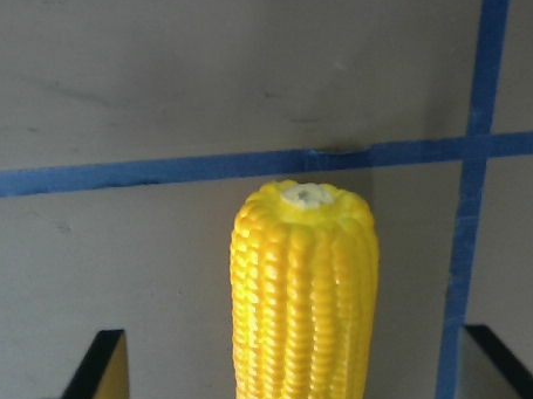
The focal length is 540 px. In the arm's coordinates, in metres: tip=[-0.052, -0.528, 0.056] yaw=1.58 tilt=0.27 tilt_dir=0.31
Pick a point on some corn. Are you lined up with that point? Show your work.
Corn: pixel (303, 308)
Going straight down, the gripper lands at: (281, 313)
Gap right in the picture ≈ 0.007 m
Gap up in the picture ≈ 0.003 m
Picture right, in the arm's axes = (cos(yaw), sin(yaw)) = (cos(1.58), sin(1.58)) = (-0.009, 1.000)
Picture up, in the arm's axes = (-sin(yaw), cos(yaw)) = (-1.000, -0.009)
Move = gap right × picture right + gap up × picture up = 0.007 × (-0.009, 1.000) + 0.003 × (-1.000, -0.009) = (-0.003, 0.007) m
Goal = tip + move = (-0.052, -0.528) + (-0.003, 0.007) = (-0.055, -0.521) m
Length of the move = √((-0.003)² + 0.007²) = 0.008 m
Lined up (within 0.02 m)? 0.008 < 0.02, so yes
